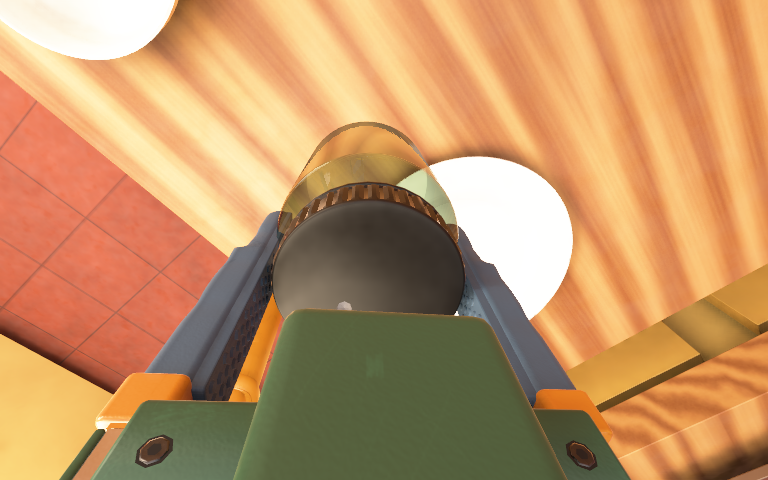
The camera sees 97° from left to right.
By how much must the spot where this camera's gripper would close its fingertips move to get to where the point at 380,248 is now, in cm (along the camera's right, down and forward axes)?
(0.8, 0.6, -6.3)

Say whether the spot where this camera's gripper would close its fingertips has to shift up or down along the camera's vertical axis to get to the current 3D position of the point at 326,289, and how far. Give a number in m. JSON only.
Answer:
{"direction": "down", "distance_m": 0.020}

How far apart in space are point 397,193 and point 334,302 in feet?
0.138

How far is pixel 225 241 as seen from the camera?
0.393 m

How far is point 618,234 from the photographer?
41.7 cm

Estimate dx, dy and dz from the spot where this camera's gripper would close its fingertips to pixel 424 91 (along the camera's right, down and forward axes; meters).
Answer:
(0.048, -0.142, 0.164)

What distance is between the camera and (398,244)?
0.105m

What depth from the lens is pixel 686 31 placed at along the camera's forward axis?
0.321m

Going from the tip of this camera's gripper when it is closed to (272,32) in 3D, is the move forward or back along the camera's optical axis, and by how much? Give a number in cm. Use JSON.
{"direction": "forward", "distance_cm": 13.5}

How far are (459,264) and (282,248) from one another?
0.056 meters

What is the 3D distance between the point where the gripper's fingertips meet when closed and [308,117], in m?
0.216

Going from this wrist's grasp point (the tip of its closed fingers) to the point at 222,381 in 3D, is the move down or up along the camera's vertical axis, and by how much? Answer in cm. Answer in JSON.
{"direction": "down", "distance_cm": 3.7}

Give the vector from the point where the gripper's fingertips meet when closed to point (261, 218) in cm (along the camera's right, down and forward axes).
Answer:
(-12.9, -2.1, 21.4)

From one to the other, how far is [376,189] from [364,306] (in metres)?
0.040

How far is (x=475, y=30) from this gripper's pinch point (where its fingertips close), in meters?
0.254

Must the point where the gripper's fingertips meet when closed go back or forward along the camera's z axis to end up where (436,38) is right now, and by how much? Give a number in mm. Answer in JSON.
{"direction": "forward", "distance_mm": 144}

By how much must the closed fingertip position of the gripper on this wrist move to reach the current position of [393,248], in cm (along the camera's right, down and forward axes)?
(1.2, 0.6, -6.2)

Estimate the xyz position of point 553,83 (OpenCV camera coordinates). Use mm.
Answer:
(167, -155, 335)

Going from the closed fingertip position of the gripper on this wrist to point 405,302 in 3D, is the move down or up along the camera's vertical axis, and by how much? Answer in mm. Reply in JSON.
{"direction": "down", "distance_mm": 25}

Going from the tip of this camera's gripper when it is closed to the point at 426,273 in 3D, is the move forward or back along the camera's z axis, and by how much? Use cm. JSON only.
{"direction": "back", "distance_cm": 5.8}
